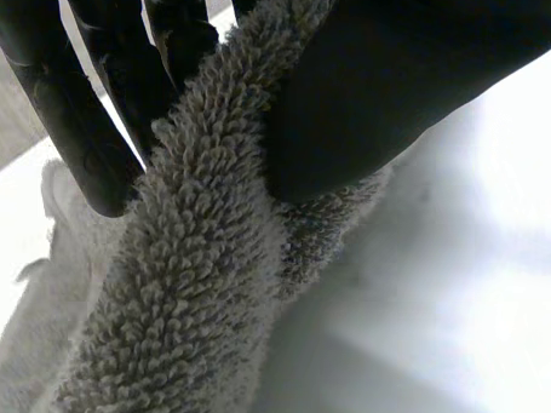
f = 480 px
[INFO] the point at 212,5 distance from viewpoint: 0.894 meters
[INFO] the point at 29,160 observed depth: 0.675 meters
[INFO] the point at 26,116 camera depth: 0.713 meters
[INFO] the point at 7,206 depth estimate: 0.559 meters
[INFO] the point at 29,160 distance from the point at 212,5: 0.452 meters
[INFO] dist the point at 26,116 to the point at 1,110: 0.035 meters
